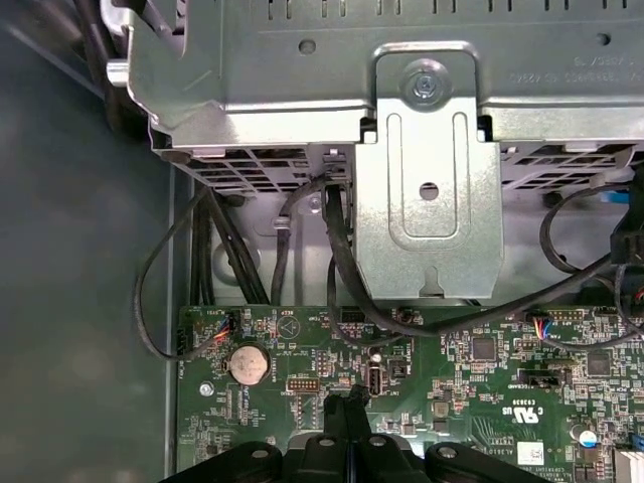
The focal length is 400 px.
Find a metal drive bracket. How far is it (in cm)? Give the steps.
Location: (428, 178)
Edges: (426, 43), (429, 295)
Size in pixels = sqrt((429 - 426)^2 + (295 - 43)^2) = 252 px
Actual size ≈ 8.7 cm
Depth = focal length * actual size / size in pixels = 400 * 8.7 / 252 = 13.8 cm
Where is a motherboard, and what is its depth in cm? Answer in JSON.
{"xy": [550, 412], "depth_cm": 20.5}
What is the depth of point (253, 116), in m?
0.141
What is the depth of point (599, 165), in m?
0.171
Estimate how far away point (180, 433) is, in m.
0.215
